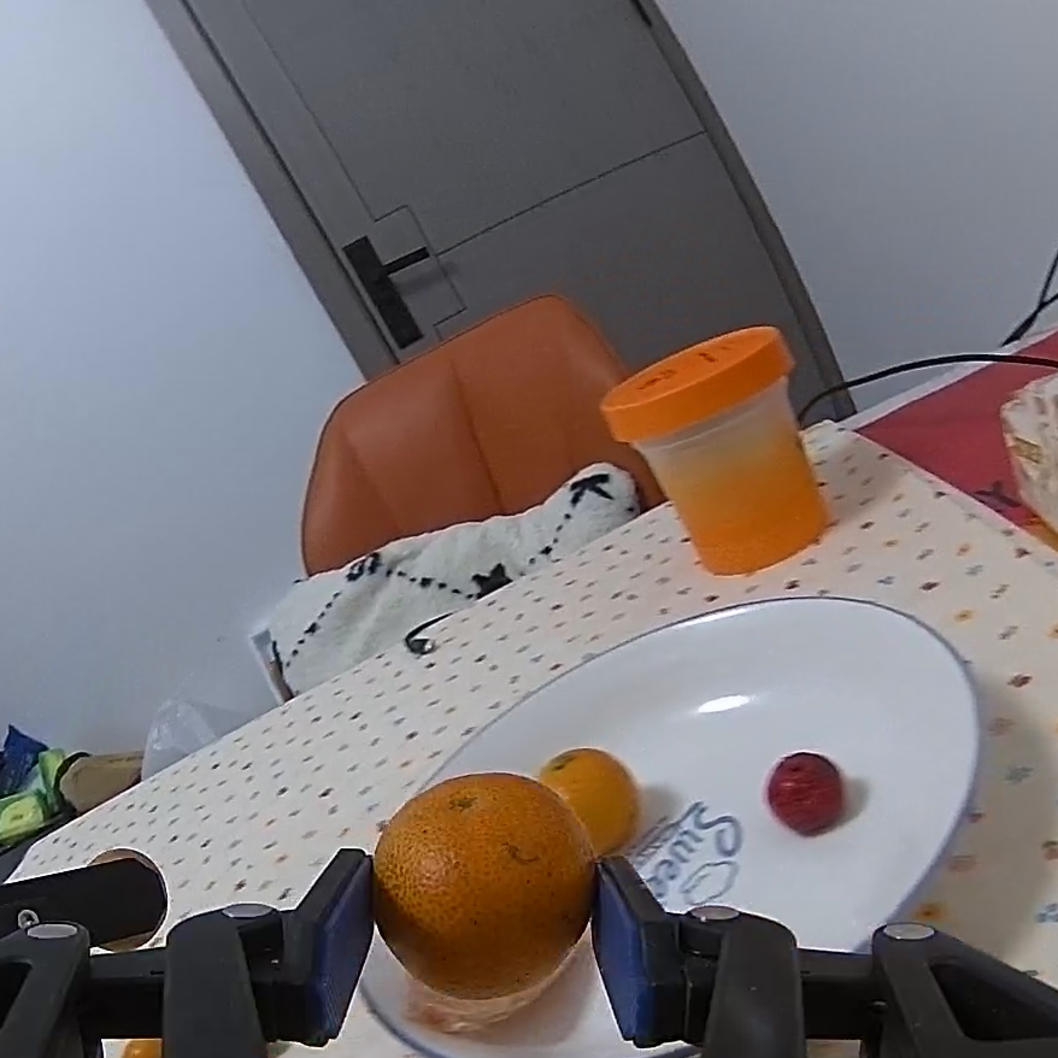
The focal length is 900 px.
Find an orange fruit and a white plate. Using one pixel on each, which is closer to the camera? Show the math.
Orange fruit: at (486, 863), depth ≈ 12.5 cm
White plate: at (700, 700), depth ≈ 33.4 cm
Comparison: 12.5 < 33.4
Closer: orange fruit
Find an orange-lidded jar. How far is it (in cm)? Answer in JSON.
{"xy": [713, 423], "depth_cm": 41.5}
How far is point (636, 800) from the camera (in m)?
0.30
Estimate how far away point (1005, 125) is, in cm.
78.0
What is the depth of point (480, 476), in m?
1.06
